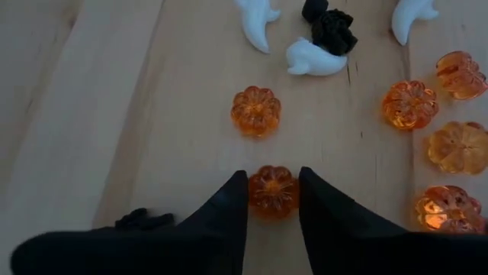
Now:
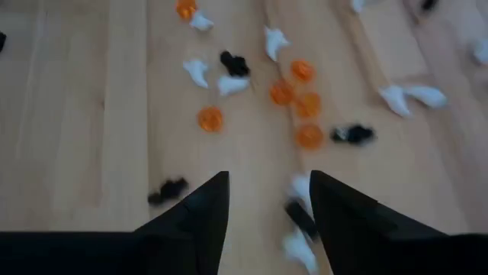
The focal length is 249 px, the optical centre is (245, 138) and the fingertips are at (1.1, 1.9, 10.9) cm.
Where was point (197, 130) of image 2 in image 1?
[224, 123]
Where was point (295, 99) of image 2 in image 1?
[431, 127]
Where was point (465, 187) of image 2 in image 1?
out of view
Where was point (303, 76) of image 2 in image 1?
[460, 87]
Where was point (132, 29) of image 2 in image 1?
out of view
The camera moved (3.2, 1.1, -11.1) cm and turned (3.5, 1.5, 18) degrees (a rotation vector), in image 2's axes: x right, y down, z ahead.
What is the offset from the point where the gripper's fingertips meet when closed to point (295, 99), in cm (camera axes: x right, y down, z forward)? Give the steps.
Same point in image 1: (431, 127)
Lens distortion: small
Corrected for the turn = (431, 127) rotated by (-3.5, -1.5, -18) degrees = (410, 88)
Parallax in x = 410 - 295 = 115 px
Pixels from centre = 410 - 245 = 165 px
Depth = (focal length * move right - pixels from centre * move ahead) / parallax = (249 * 3.2 - 165 * (-11.1)) / 115 = (796.8 - (-1831.5)) / 115 = 2628.3 / 115 = 22.9 cm
Right of the camera = (x - centre x) * depth / focal length = (295 - 245) * 22.9 / 249 = 4.6 cm
Down from the camera = (y - centre y) * depth / focal length = (99 - 138) * 22.9 / 249 = -3.6 cm
Offset = (right, down, depth) - fingertips = (4.6, -3.6, 22.9) - (1.1, 1.9, 10.9) = (3.5, -5.5, 12.0) cm
Between the fingers? no
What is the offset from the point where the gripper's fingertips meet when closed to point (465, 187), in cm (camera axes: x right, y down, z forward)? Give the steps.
Same point in image 1: out of view, so can't triangulate
Depth ~ 19.6 cm
Right of the camera ~ 17.6 cm
Down from the camera ~ 3.9 cm
Offset = (right, down, depth) - fingertips = (17.6, 3.9, 19.6) - (1.1, 1.9, 10.9) = (16.5, 2.0, 8.7) cm
Between the fingers? no
